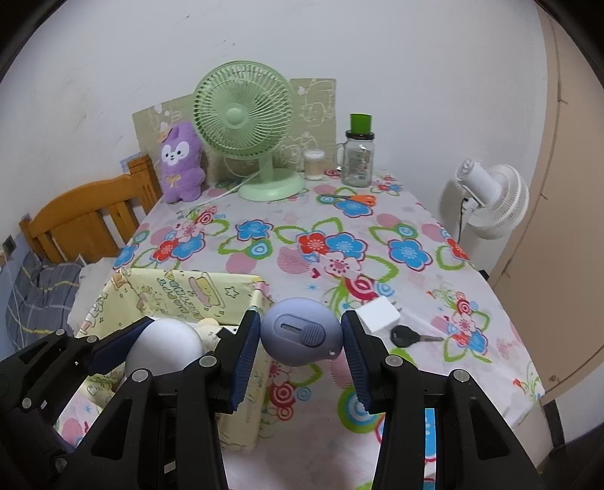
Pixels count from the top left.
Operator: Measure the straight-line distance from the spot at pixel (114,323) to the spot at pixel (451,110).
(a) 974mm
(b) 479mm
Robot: (a) 974mm
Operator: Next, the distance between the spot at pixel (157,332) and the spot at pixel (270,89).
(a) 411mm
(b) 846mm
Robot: (a) 411mm
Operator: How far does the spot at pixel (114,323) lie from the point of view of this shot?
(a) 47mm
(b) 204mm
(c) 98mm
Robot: (b) 204mm
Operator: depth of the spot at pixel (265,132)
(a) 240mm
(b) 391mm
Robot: (b) 391mm
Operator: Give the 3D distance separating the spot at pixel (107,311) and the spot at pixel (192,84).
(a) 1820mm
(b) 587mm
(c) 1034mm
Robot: (b) 587mm
